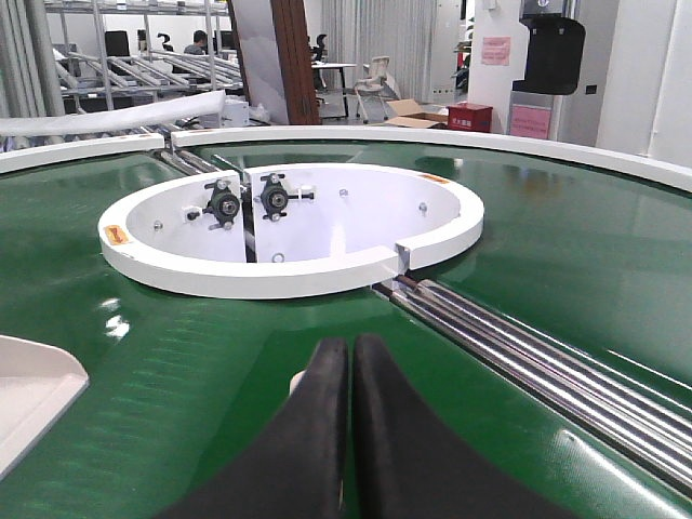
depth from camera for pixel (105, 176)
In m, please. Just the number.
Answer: 1.256
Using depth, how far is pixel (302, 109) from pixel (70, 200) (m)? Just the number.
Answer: 1.197
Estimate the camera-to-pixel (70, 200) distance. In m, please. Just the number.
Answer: 1.068
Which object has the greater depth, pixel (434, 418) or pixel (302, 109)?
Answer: pixel (302, 109)
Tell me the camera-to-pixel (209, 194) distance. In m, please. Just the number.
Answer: 1.083
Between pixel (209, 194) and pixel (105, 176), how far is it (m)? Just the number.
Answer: 0.339
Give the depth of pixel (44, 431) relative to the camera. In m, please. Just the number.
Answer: 0.449
